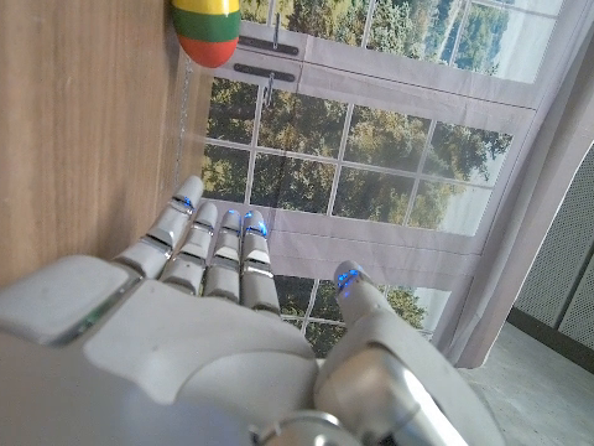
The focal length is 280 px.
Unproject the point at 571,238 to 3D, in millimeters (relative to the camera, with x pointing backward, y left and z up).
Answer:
(-1293, -1118, -63)

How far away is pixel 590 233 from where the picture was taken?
1240mm

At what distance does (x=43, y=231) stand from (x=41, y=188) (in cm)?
1.6

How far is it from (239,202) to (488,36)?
2.015 ft

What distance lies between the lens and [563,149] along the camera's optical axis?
714mm

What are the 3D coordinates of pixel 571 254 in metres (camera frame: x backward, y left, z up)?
(-1.290, -1.118, -0.124)

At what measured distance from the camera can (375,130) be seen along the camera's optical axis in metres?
0.65

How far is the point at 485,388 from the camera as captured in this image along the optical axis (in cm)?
89.9

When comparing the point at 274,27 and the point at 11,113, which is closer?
the point at 11,113

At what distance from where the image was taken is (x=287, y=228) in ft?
2.15

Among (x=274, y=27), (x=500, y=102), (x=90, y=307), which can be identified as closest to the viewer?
(x=90, y=307)

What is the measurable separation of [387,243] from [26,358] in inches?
28.93

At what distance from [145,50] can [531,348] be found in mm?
1636

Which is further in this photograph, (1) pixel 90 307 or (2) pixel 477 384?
(2) pixel 477 384

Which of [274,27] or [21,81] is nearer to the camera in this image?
[21,81]

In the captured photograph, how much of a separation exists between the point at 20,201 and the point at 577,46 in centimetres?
97.4

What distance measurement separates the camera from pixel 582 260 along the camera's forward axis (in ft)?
4.13

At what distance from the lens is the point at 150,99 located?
0.20 meters

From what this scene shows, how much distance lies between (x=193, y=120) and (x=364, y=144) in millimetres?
395

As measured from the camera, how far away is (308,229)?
67.0cm

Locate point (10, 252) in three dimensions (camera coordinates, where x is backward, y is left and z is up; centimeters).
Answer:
(-8.4, 9.9, -0.9)

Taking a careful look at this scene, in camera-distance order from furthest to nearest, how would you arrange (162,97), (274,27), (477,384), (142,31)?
(477,384), (274,27), (162,97), (142,31)

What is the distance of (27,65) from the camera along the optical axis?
82mm
